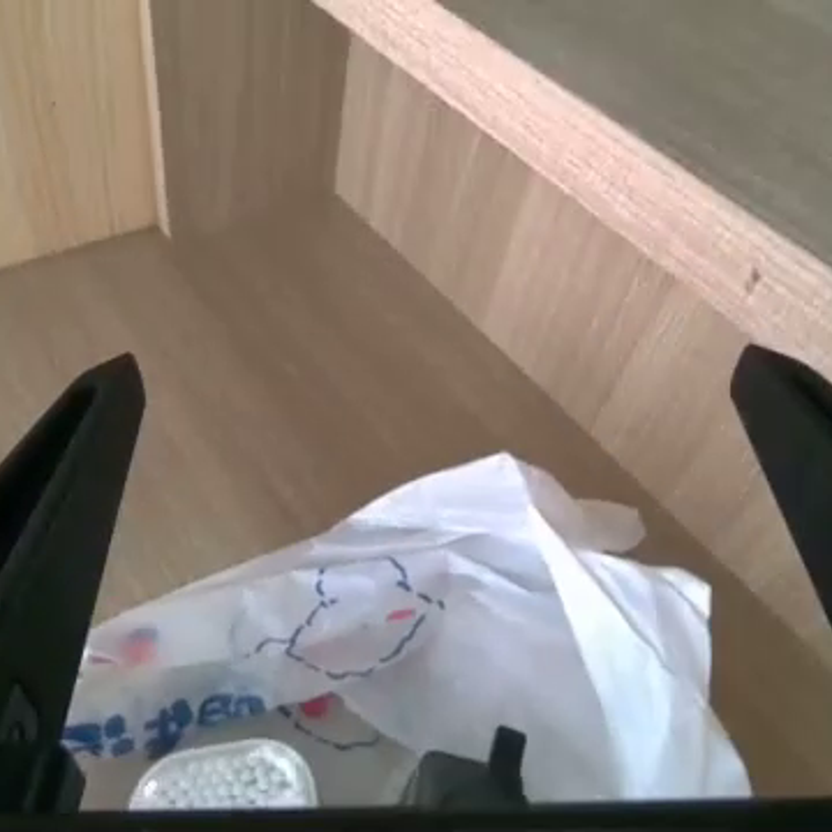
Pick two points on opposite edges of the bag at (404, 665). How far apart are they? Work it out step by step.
Real span: about 13.0 cm
Opposite edges: (403, 487), (406, 769)
Span in pixels = sqrt((406 - 403)^2 + (769 - 487)^2) = 282 px
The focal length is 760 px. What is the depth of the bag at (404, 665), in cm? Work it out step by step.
Depth = focal length * real span / span in pixels = 760 * 13.0 / 282 = 35.0 cm
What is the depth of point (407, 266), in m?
0.57
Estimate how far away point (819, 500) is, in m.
0.10
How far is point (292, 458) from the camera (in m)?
0.44
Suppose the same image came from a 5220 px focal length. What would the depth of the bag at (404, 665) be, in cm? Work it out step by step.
Depth = focal length * real span / span in pixels = 5220 * 13.0 / 282 = 240.6 cm
